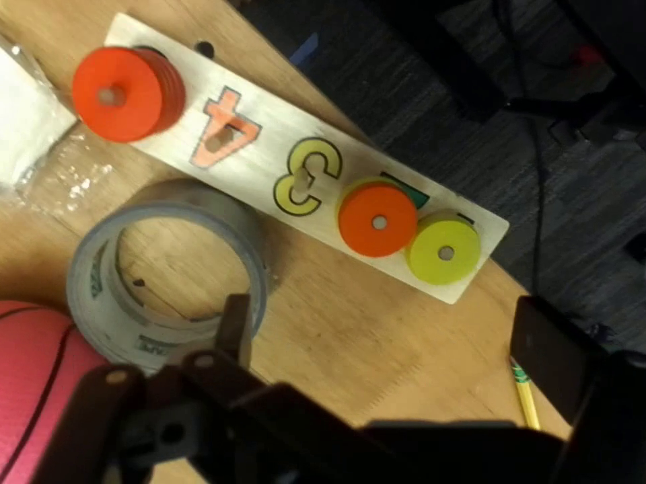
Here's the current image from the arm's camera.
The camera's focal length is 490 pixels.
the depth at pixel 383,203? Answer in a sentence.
It's roughly 22.6 cm from the lens.
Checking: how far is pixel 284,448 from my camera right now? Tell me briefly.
8.2 cm from the camera.
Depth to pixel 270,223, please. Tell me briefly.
Somewhere near 26.0 cm.
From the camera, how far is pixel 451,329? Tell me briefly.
Somewhere near 28.9 cm.
